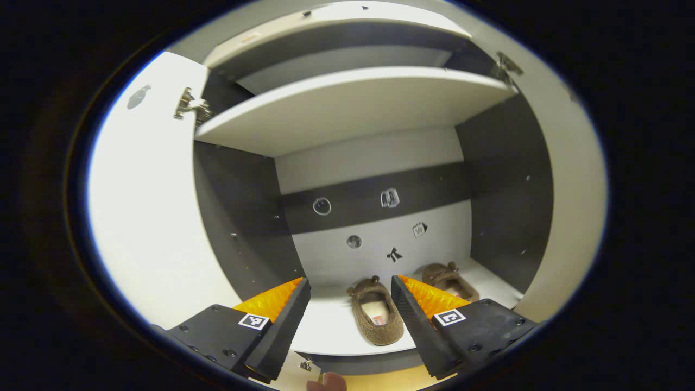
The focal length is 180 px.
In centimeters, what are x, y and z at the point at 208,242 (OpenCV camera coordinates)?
(-17.2, 6.3, 15.6)

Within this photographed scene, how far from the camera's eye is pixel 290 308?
88mm

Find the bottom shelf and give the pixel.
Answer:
(330, 334)

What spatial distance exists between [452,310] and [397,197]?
13.86 inches

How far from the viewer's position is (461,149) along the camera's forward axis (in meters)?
0.38

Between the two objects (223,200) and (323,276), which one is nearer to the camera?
(223,200)

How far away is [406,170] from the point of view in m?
0.40

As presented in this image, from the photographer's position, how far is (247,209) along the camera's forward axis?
0.27m

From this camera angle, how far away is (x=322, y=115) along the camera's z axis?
0.796ft

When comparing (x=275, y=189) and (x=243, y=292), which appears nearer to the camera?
(x=243, y=292)

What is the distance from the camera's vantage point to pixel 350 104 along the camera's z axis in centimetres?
22.0

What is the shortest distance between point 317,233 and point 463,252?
1.380 ft

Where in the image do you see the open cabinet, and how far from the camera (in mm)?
[374,103], 226 mm

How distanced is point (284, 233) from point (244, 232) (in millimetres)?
149

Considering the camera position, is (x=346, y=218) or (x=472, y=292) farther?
(x=346, y=218)

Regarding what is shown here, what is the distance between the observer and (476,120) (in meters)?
0.28

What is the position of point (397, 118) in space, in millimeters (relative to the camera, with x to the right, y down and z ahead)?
(98, -178, 299)

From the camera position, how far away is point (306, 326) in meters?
0.27
